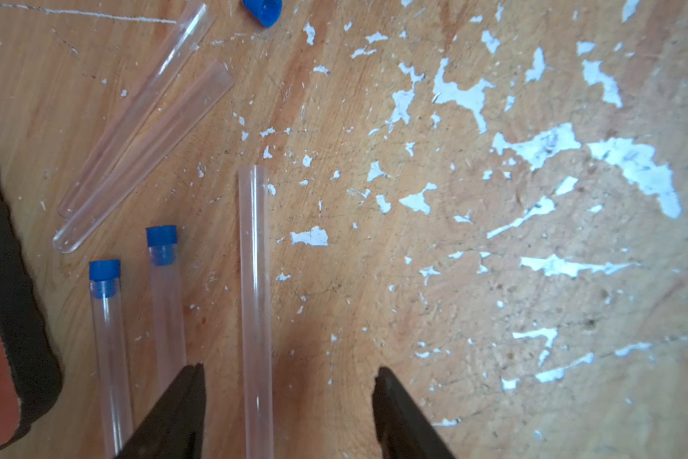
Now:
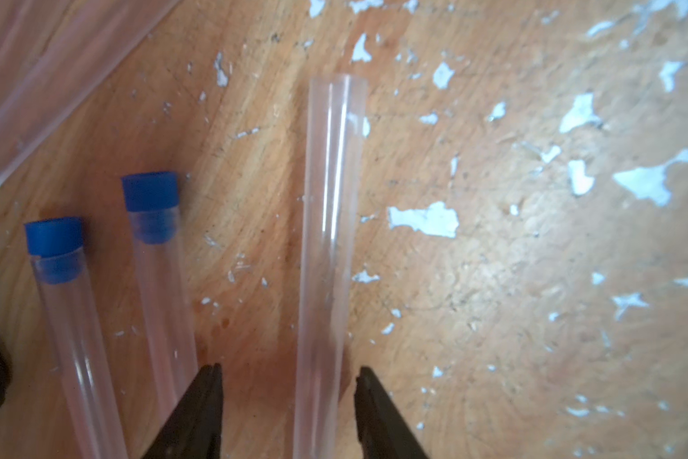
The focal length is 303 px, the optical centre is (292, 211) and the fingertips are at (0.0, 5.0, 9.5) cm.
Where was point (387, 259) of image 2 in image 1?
[293, 264]
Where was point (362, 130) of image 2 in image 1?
[271, 192]
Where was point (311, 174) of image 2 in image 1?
[243, 219]
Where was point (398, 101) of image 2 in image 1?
[287, 175]
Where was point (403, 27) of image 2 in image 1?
[285, 141]
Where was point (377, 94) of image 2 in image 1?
[277, 173]
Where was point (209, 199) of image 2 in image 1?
[194, 240]
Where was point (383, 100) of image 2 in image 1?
[280, 176]
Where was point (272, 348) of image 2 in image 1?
[233, 335]
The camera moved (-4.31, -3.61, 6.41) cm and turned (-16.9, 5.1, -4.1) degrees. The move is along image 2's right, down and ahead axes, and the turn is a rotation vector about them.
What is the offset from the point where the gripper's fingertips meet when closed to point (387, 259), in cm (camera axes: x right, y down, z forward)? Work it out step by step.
In image 1: (293, 264)
Lens distortion: small
Corrected for the turn = (293, 264) rotated by (16.9, -5.1, 4.1) degrees = (265, 173)
Parallax in x = 265 - 387 = -122 px
Pixels from centre = 265 - 292 = -27 px
Depth = (focal length · move right - pixels from centre · move ahead) / parallax = (303 · (-4.31) - (-27) · 6.41) / (-122) = (-1305.93 - (-173.07)) / (-122) = -1132.86 / (-122) = 9.3 cm
Right of the camera = (x - centre x) · depth / focal length = (387 - 292) · 9.3 / 303 = 2.9 cm
Down from the camera = (y - centre y) · depth / focal length = (259 - 211) · 9.3 / 303 = 1.5 cm
Offset = (right, down, depth) - fingertips = (2.9, 1.5, 9.3) - (0.0, 5.0, 9.5) = (2.9, -3.5, -0.2) cm
Between the fingers? no
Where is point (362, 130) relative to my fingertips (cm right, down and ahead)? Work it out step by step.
In image 1: (271, 192)
Lens distortion: small
Corrected for the turn = (271, 192) rotated by (16.9, -5.1, 4.1) degrees = (246, 94)
Parallax in x = 246 - 362 = -116 px
Pixels from centre = 246 - 292 = -46 px
Depth = (focal length · move right - pixels from centre · move ahead) / parallax = (303 · (-4.31) - (-46) · 6.41) / (-116) = (-1305.93 - (-294.86)) / (-116) = -1011.07 / (-116) = 8.7 cm
Right of the camera ≈ 2.0 cm
Down from the camera ≈ -2.2 cm
Offset = (right, down, depth) - fingertips = (2.0, -2.2, 8.7) - (0.0, 5.0, 9.5) = (2.0, -7.2, -0.8) cm
Between the fingers? no
